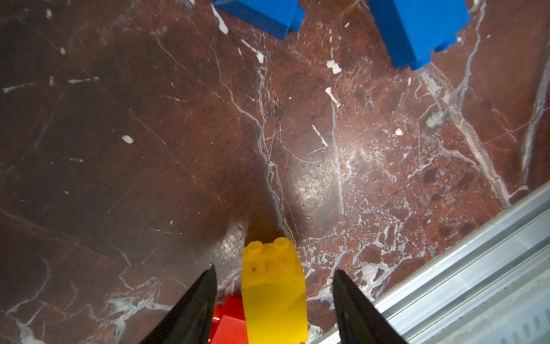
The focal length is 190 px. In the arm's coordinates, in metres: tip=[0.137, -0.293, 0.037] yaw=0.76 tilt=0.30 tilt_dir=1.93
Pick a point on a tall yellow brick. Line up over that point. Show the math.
Tall yellow brick: at (273, 291)
Spot straight below the gripper: (272, 280)
Error right in the image ≈ 0.000 m
Error up in the image ≈ -0.006 m
Image right, in the arm's axes = (cos(yaw), sin(yaw)) = (cos(0.76), sin(0.76)) = (0.725, 0.689)
Image up, in the arm's axes = (-sin(yaw), cos(yaw)) = (-0.689, 0.725)
Move = error right × image right + error up × image up = 0.000 × (0.725, 0.689) + (-0.006) × (-0.689, 0.725) = (0.004, -0.004) m
Target = tip + move = (0.137, -0.293) + (0.004, -0.004) = (0.141, -0.297) m
Length of the move = √(0.004² + (-0.004)²) = 0.006 m
Lined up already (within 0.02 m)? 0.006 < 0.02, so yes
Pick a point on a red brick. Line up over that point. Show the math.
Red brick: at (229, 323)
Spot straight below the gripper: (272, 280)
Error right in the image ≈ -0.024 m
Error up in the image ≈ -0.039 m
Image right, in the arm's axes = (cos(yaw), sin(yaw)) = (cos(0.76), sin(0.76)) = (0.725, 0.689)
Image up, in the arm's axes = (-sin(yaw), cos(yaw)) = (-0.689, 0.725)
Move = error right × image right + error up × image up = -0.024 × (0.725, 0.689) + (-0.039) × (-0.689, 0.725) = (0.009, -0.045) m
Target = tip + move = (0.137, -0.293) + (0.009, -0.045) = (0.146, -0.338) m
Length of the move = √(0.009² + (-0.045)²) = 0.046 m
Lined up already (within 0.02 m)? 0.046 ≥ 0.02, so no
